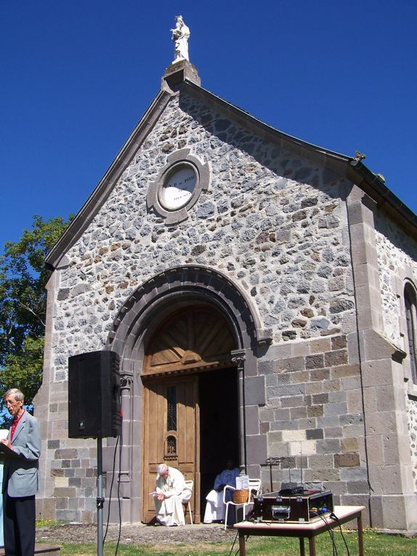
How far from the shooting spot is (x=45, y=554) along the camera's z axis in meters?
6.84

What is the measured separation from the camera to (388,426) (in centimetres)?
880

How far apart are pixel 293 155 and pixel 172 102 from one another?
3.69 meters

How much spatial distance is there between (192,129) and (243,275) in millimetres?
3541

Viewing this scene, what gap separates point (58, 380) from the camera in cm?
1344

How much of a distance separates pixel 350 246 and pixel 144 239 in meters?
4.58

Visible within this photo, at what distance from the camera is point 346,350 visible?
946 cm

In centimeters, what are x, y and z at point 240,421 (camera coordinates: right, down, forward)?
(52, 231, 1033)

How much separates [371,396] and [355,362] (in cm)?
55

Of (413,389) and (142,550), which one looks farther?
(413,389)

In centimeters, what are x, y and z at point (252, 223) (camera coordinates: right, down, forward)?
(77, -95, 1117)

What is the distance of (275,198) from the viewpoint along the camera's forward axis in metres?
11.0

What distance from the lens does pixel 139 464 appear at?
11.9m

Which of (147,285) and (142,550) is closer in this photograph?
(142,550)

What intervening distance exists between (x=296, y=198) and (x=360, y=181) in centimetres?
109

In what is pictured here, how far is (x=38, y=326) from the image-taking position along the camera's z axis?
893 inches

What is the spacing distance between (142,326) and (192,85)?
196 inches

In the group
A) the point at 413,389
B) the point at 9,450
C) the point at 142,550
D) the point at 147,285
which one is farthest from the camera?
the point at 147,285

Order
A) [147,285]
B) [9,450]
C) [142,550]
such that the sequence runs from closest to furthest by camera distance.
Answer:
[9,450]
[142,550]
[147,285]

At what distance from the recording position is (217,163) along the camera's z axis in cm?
1209

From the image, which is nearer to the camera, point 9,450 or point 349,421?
point 9,450

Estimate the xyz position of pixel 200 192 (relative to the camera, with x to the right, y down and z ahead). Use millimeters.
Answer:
(-159, -1626, 12133)

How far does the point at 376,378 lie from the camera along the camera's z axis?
905 centimetres
